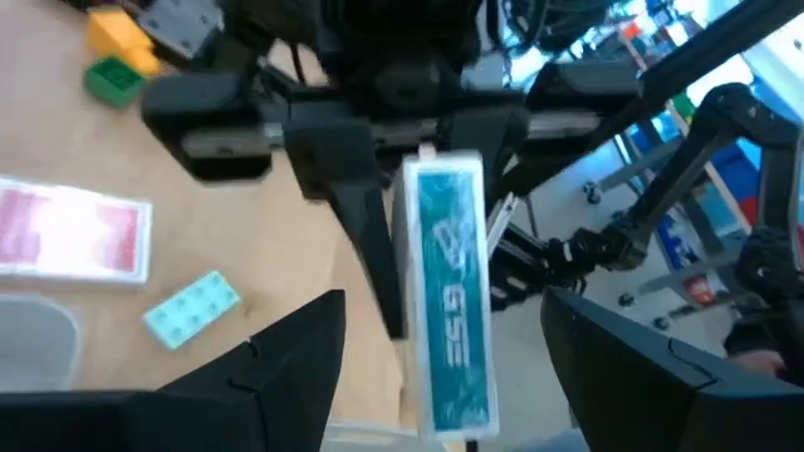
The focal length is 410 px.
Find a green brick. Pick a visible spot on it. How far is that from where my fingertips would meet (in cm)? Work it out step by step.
Where the fingertips would meet: at (442, 301), depth ≈ 11.0 cm
Green brick: at (113, 80), depth ≈ 33.5 cm
Forward = object depth − fingertip depth = 33.5 − 11.0 = 22.5 cm
Right of the fingertips ≈ -25.3 cm
Down from the fingertips ≈ -14.4 cm
Total distance = √(forward² + right² + down²) = √(22.5² + (-25.3)² + (-14.4)²) = 36.8 cm
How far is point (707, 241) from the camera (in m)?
3.03
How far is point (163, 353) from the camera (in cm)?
28.3
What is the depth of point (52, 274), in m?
0.25
